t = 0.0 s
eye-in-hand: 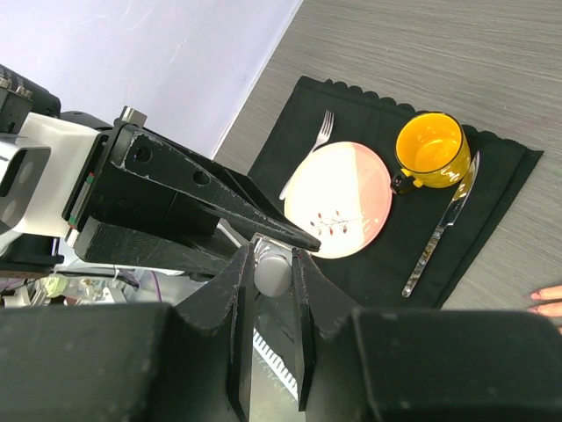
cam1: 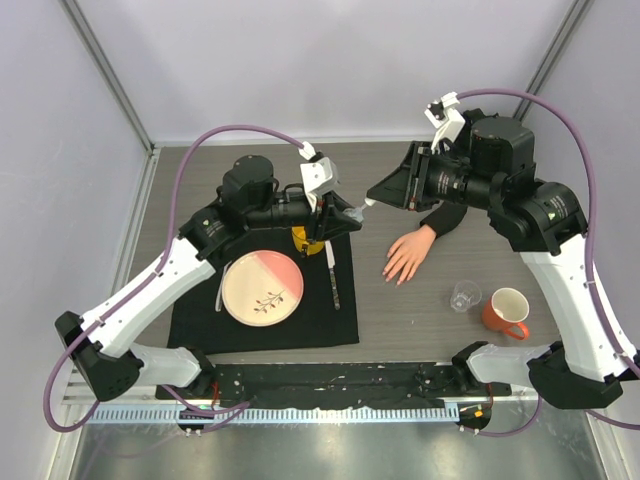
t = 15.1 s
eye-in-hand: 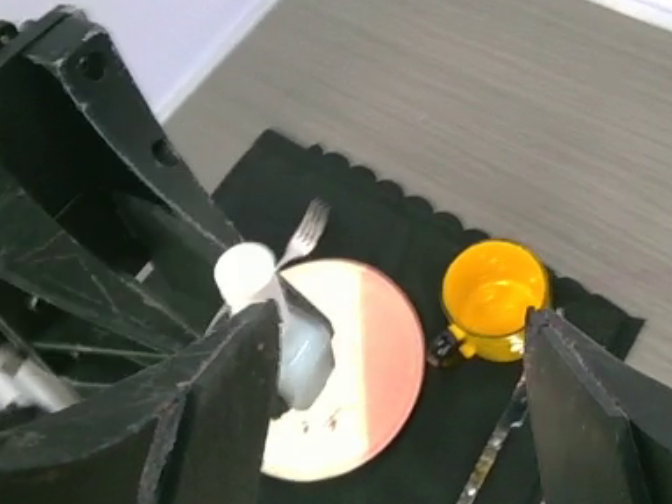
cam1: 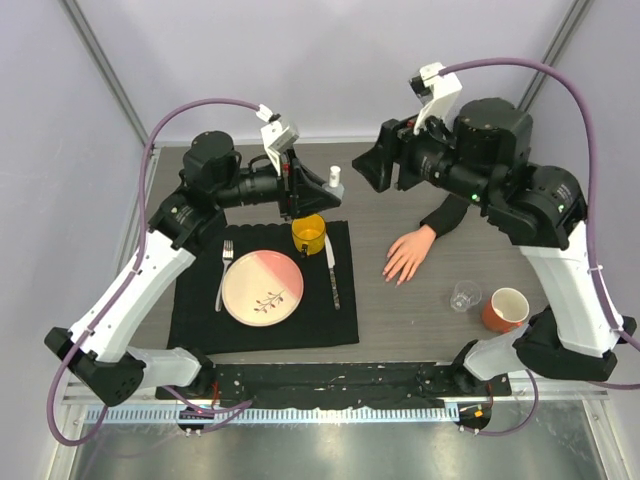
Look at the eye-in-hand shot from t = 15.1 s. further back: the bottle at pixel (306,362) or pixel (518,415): pixel (518,415)
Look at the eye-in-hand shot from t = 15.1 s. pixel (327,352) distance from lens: 22 cm
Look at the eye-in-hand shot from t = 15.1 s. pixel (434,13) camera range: 81 cm
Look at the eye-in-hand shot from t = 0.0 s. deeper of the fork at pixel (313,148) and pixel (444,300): the fork at pixel (313,148)
